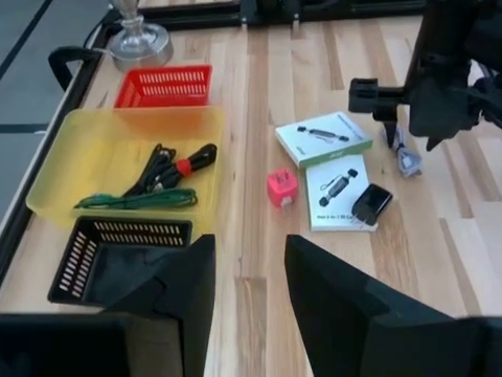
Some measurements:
Which way should the wrist camera pan, left or right, to bring the black charger to the middle of the image?
Options: right | left
-> right
If x increases rightward in the image, is the image x of the pink-red plug cube at (x=280, y=179) minus the image x of the black charger negative or positive?
Options: negative | positive
-> negative
